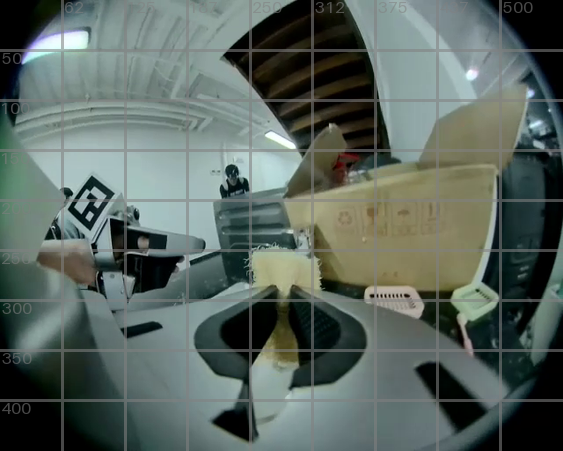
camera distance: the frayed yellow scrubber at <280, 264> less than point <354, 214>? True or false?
true
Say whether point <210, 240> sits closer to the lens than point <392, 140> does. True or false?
false
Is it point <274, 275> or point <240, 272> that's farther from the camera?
point <240, 272>
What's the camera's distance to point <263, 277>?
0.110m
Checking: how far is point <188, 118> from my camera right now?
1.460m
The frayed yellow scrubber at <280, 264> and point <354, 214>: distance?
0.224m
